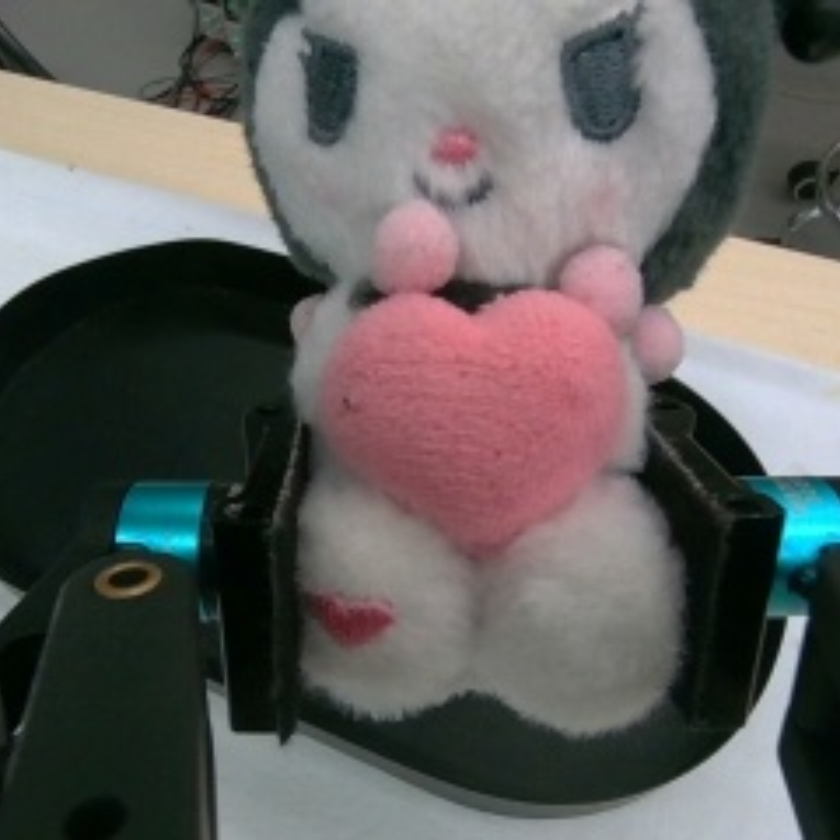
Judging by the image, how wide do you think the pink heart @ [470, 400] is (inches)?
1.2

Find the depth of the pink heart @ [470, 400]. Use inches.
3.0

